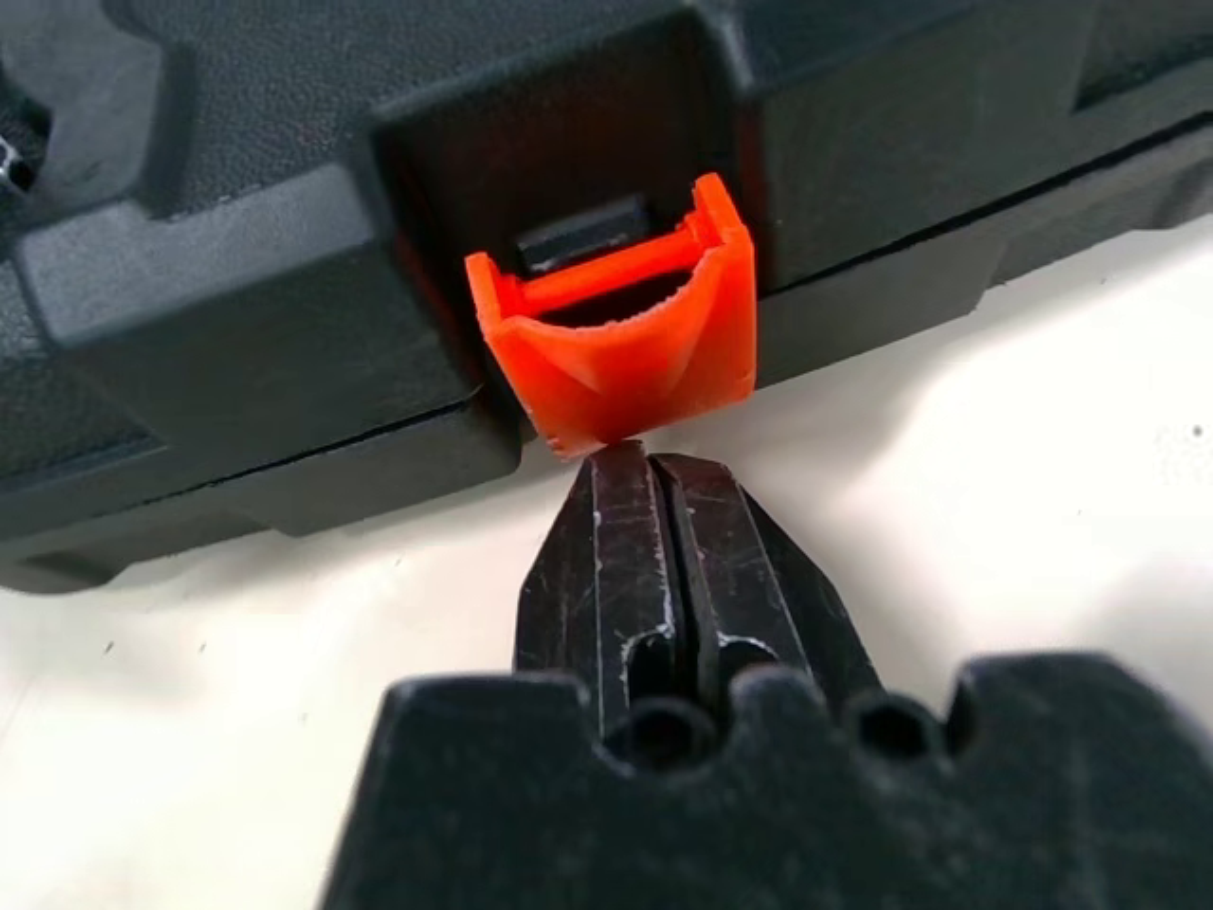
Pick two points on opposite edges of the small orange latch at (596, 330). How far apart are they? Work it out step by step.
Actual size ≈ 2.7 cm
Edge pixels: (501, 363), (752, 278)
Size in the image = √((752 - 501)² + (363 - 278)²) = 265 px
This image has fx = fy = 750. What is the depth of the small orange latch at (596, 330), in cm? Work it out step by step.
Depth = focal length · actual size / size in the image = 750 · 2.7 / 265 = 7.6 cm
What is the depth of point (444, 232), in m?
0.076
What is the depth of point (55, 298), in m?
0.069
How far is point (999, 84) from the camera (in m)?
0.068
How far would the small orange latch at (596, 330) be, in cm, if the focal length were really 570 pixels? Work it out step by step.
Depth = focal length · actual size / size in the image = 570 · 2.7 / 265 = 5.8 cm
